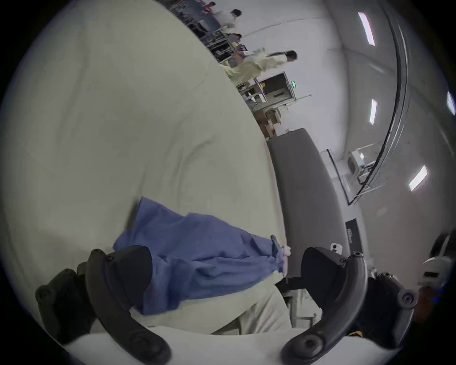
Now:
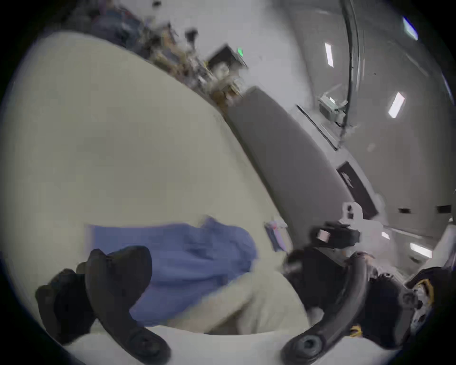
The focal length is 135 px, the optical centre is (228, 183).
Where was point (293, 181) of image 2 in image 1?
[309, 222]
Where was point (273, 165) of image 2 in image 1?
[297, 202]
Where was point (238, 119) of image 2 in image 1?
[279, 150]
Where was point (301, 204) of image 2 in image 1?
[309, 243]
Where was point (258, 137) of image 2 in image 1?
[293, 173]
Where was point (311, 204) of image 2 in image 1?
[317, 247]
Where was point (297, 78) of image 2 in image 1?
[337, 124]
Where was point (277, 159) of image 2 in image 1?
[303, 198]
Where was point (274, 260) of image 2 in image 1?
[278, 281]
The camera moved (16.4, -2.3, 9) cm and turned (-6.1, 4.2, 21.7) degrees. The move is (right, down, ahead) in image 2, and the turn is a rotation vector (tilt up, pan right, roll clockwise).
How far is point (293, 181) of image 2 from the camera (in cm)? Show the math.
Same point in image 1: (309, 222)
Lens distortion: too large to triangulate
Estimated depth ≈ 89.7 cm
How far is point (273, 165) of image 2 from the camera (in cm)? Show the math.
Same point in image 1: (297, 202)
Lens distortion: too large to triangulate
Estimated depth ≈ 100.2 cm
